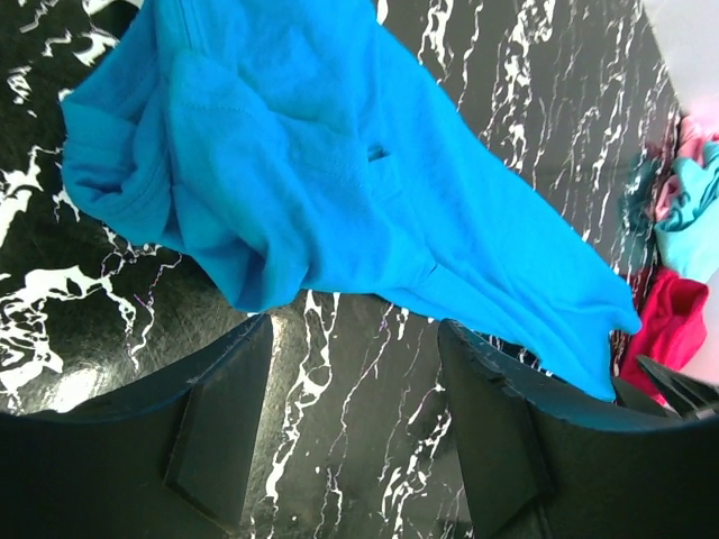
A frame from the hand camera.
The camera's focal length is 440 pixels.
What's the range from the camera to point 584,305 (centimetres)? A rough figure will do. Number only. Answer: 49
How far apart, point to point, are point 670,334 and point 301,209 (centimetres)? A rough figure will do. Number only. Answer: 67
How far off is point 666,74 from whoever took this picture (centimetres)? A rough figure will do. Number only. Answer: 68
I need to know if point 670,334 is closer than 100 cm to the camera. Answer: Yes.
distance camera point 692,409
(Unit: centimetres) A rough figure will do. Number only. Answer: 46
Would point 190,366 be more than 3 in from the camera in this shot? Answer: Yes.
